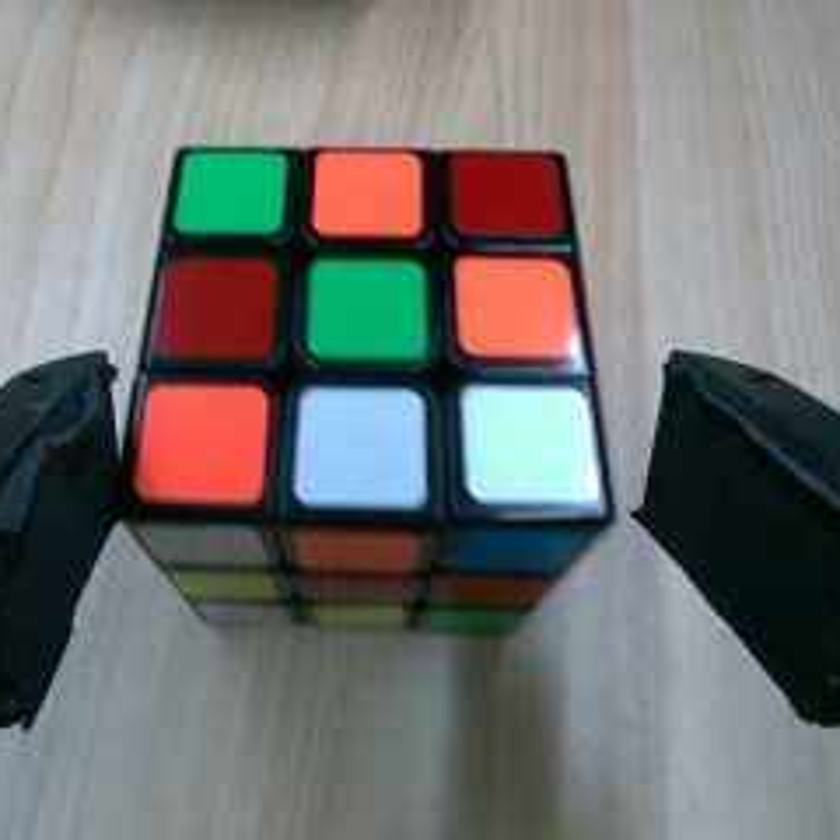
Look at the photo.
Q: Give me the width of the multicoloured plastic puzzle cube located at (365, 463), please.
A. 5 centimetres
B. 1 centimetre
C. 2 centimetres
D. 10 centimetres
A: A. 5 centimetres
